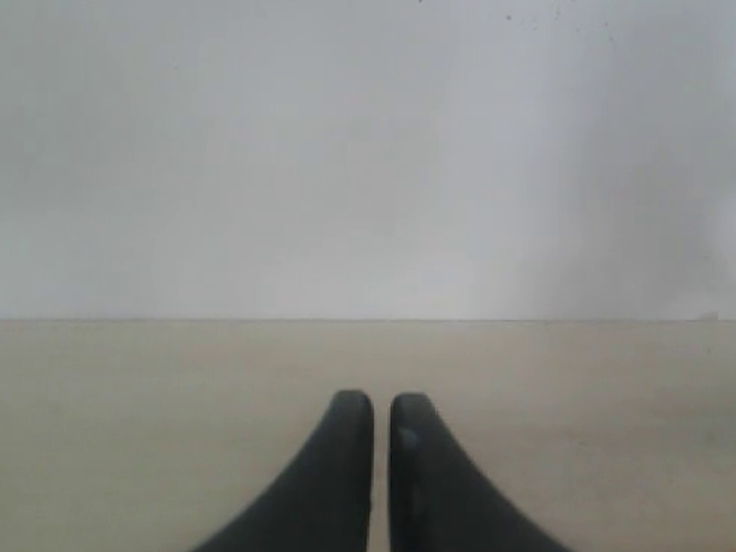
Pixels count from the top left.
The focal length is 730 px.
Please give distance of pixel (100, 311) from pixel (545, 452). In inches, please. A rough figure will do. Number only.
17
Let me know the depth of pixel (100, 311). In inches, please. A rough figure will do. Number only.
28
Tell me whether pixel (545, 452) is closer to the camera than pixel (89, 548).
No.
